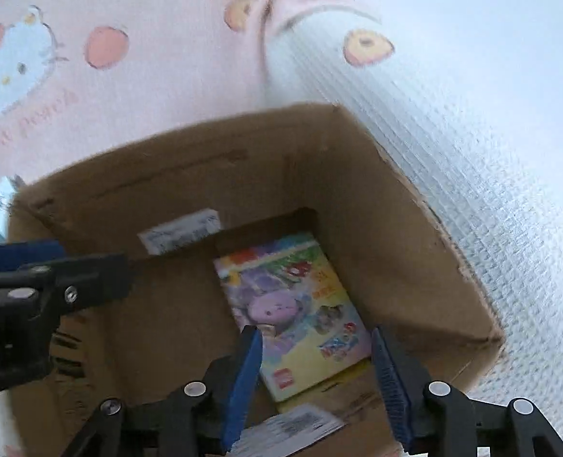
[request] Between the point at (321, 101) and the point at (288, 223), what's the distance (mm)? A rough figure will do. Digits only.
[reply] 149
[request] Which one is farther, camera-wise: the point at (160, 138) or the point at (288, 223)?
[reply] point at (288, 223)
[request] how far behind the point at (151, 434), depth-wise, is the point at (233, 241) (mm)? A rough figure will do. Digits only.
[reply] 284
